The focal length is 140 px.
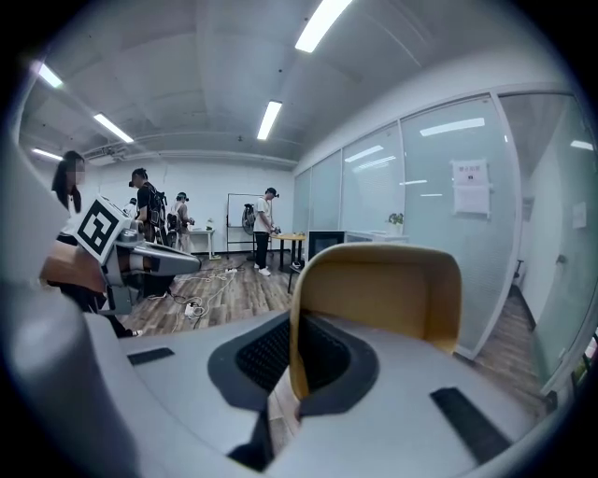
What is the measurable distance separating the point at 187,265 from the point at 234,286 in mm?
2192

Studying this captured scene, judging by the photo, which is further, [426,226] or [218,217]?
[218,217]

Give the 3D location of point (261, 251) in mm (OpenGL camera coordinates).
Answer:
(-752, -237, -2599)

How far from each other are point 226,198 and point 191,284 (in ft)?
7.949

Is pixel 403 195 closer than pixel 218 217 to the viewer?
Yes

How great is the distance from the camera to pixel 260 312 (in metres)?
1.517

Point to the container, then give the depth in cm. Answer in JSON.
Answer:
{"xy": [392, 300], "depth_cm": 13.0}

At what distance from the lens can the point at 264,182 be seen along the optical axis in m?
3.853

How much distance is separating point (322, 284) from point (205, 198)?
4.153m

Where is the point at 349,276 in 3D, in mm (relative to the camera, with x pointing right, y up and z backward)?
(47, -36, -127)

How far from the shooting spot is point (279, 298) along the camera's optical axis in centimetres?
185.9

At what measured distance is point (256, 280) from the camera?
2.343 m

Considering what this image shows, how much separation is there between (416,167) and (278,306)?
227.2cm

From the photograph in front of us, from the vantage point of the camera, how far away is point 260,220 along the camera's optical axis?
248.6cm

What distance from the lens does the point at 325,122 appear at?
253.1 centimetres

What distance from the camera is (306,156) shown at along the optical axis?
3.313 meters

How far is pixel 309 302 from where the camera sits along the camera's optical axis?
120mm

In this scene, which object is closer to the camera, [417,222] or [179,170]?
[417,222]
